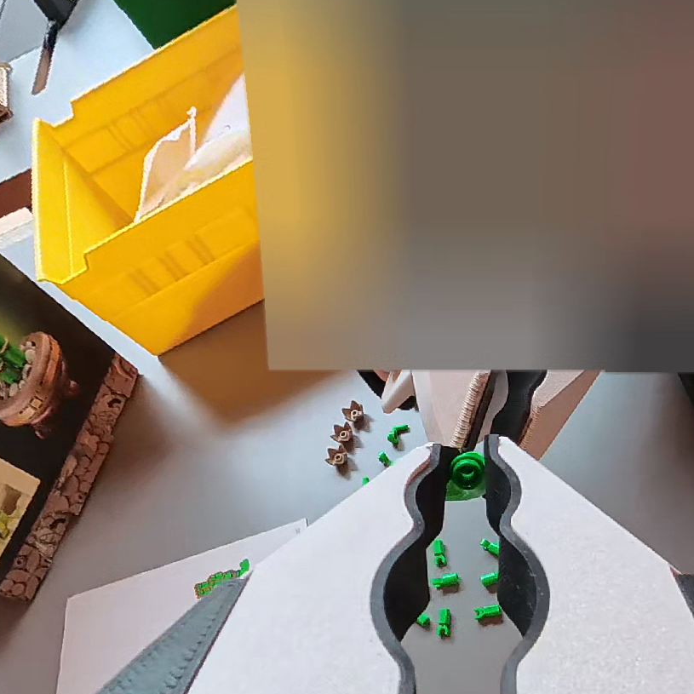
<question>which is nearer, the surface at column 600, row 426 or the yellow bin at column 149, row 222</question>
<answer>the surface at column 600, row 426</answer>
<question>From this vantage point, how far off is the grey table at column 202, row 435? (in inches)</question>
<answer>approx. 20.1 inches</answer>
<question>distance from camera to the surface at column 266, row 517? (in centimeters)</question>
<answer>approx. 43.7 centimeters</answer>
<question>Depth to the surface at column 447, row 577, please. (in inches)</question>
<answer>approx. 13.7 inches</answer>
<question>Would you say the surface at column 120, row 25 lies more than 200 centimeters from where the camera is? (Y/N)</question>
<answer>N</answer>
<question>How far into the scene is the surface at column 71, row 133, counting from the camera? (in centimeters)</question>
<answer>approx. 67.3 centimeters</answer>
